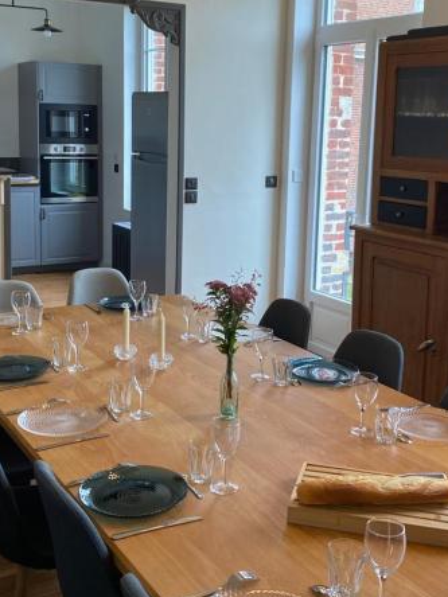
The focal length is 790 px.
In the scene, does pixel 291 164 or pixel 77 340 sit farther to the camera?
pixel 291 164

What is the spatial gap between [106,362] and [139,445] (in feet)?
2.36

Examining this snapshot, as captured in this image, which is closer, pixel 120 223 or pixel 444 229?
pixel 444 229

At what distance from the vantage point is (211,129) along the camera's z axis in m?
5.29

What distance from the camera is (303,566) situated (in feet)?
5.45

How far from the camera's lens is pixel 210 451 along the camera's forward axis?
6.44ft

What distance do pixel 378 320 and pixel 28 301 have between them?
72.6 inches

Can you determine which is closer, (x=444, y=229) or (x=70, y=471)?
(x=70, y=471)

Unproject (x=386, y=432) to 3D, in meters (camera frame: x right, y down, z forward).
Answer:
(0.46, 0.38, 2.27)

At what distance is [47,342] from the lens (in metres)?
3.07

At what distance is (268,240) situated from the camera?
5.71m

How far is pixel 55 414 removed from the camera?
2.39m

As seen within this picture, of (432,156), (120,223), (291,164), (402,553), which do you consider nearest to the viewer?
(402,553)

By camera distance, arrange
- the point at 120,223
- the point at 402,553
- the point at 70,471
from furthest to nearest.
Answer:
the point at 120,223
the point at 70,471
the point at 402,553

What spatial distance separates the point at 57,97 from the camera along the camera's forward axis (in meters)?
7.76

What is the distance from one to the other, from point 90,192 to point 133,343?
532 cm

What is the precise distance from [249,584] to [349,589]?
0.63 feet

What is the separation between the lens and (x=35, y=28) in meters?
7.57

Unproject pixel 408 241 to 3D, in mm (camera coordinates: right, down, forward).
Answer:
(914, -285, 3900)

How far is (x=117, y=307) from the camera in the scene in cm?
355

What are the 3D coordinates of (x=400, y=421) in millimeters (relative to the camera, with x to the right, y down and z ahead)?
(527, 366, 2395)

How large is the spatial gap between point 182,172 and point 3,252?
1.28 m

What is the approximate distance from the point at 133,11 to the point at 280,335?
2.44 meters
